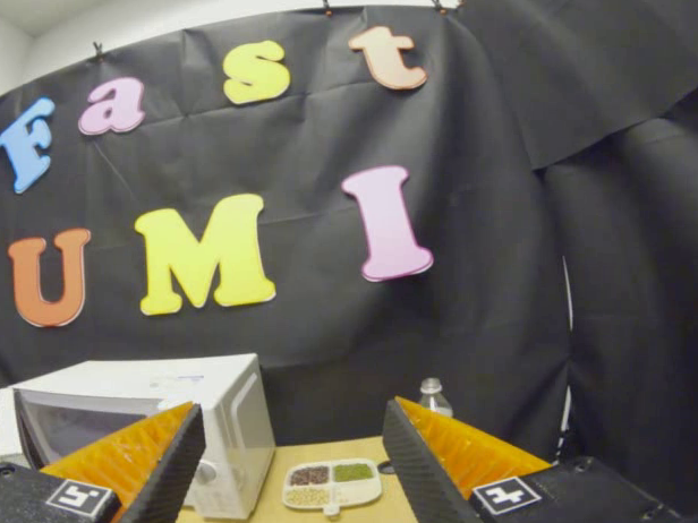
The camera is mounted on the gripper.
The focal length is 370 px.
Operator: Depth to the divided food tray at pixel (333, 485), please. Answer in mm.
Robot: 504
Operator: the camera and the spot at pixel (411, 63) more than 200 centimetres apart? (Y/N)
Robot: N
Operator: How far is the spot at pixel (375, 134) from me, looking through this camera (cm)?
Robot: 90.6
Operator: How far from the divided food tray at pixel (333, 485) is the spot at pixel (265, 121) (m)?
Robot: 0.959
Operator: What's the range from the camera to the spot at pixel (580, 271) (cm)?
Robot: 75.4
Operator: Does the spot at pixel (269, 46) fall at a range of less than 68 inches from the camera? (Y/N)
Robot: Y
